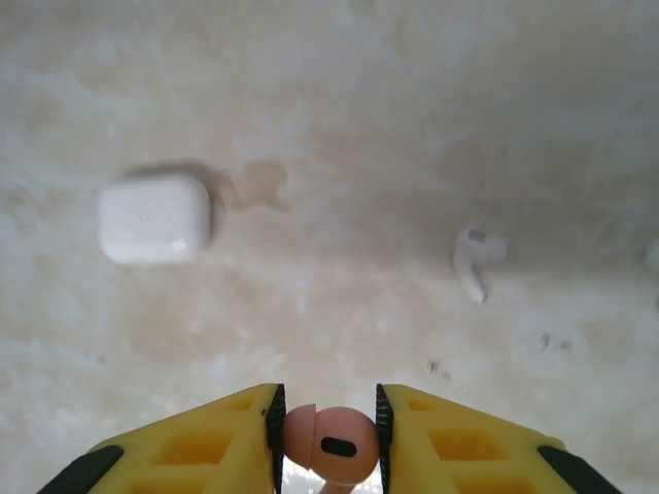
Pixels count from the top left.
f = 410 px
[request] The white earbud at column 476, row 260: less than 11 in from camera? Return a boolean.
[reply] true
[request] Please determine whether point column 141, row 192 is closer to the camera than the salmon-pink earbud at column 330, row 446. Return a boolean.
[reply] false
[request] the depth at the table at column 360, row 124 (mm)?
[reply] 202 mm
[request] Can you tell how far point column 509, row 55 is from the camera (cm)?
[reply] 19.0 cm
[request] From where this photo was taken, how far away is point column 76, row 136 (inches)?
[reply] 9.1 in
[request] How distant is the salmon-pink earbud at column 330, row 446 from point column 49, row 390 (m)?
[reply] 0.216 m
